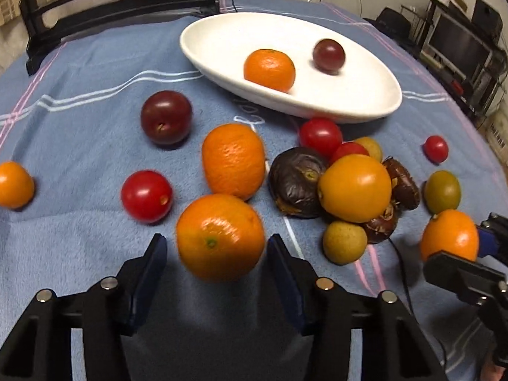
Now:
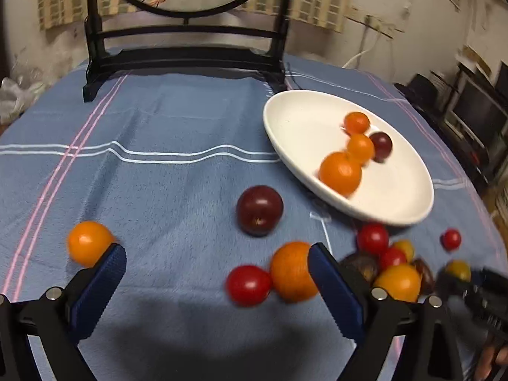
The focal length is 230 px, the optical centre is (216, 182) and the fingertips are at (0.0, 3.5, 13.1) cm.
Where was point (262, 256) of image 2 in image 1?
[173, 166]
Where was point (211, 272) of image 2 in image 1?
[114, 190]
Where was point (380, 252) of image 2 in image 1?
[330, 148]
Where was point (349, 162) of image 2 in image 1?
[274, 55]
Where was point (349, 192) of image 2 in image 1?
[281, 87]
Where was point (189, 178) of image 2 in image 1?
[106, 108]
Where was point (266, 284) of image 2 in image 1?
[162, 189]
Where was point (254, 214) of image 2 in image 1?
[156, 120]
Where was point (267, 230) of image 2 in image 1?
[177, 137]
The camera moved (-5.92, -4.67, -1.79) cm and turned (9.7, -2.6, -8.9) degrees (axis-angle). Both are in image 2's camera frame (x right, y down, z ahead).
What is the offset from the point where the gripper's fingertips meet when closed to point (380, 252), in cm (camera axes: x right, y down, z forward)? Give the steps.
In image 1: (330, 148)
Lens distortion: too large to triangulate
Estimated depth ≈ 16.0 cm
Right of the camera ≈ 14.6 cm
Down from the camera ≈ 6.2 cm
Offset = (right, down, depth) - fingertips = (14.6, 6.2, 16.0) - (0.0, 3.5, 13.1) = (14.6, 2.7, 2.9) cm
Between the fingers? no
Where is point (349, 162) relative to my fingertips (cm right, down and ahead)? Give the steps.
In image 1: (274, 55)
Lens distortion: too large to triangulate
Estimated depth ≈ 19.2 cm
Right of the camera ≈ 12.6 cm
Down from the camera ≈ -1.9 cm
Offset = (right, down, depth) - fingertips = (12.6, -1.9, 19.2) - (0.0, 3.5, 13.1) = (12.6, -5.4, 6.1) cm
Between the fingers? no
